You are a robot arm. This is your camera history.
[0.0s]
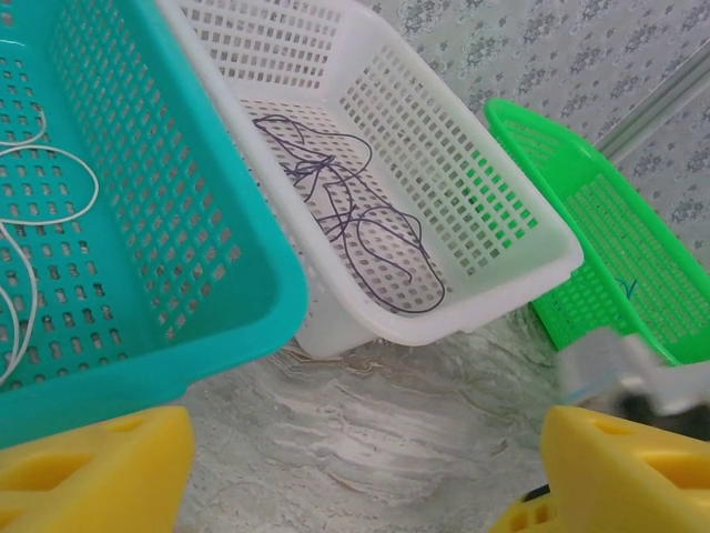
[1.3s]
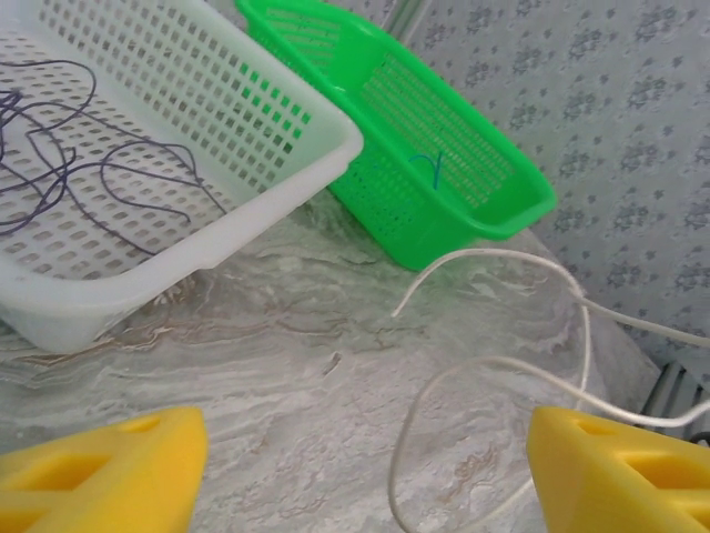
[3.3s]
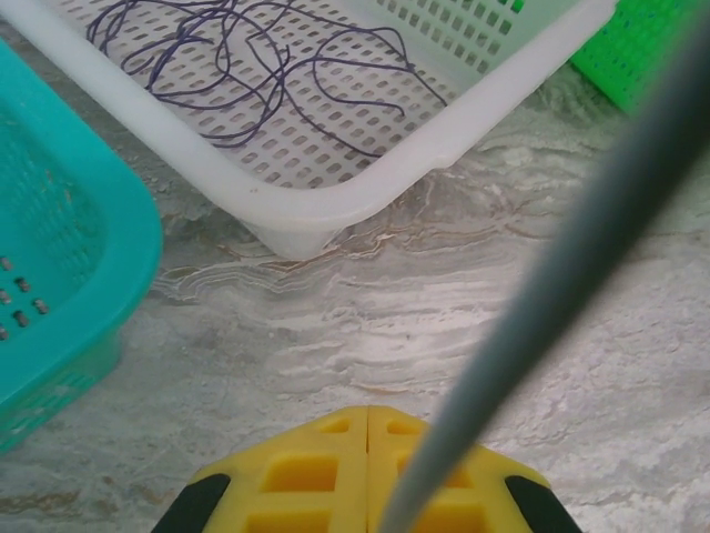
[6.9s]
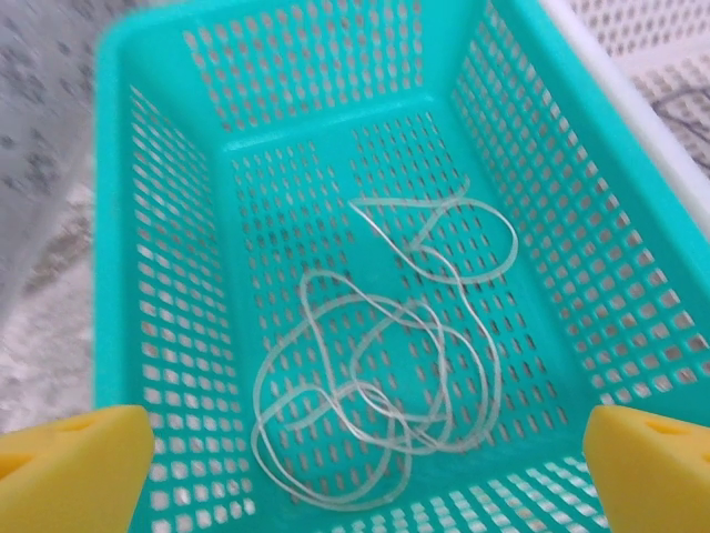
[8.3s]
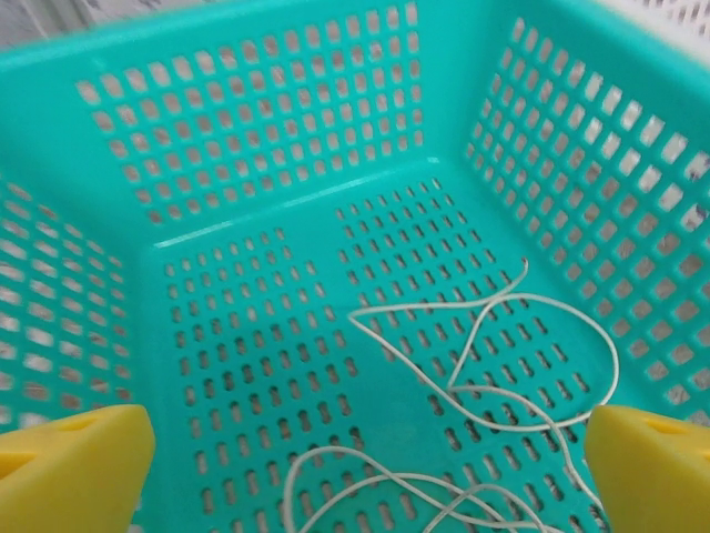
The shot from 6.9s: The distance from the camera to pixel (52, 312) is 309 mm.
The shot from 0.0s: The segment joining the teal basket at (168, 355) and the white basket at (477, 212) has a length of 328 mm.
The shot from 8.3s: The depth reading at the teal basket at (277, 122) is 228 mm.
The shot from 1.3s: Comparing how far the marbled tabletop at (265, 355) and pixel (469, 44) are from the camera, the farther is pixel (469, 44).
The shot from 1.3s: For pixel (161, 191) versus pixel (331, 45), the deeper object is pixel (331, 45).
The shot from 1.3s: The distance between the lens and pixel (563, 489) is 79 mm.
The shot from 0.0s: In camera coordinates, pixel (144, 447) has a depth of 76 mm.
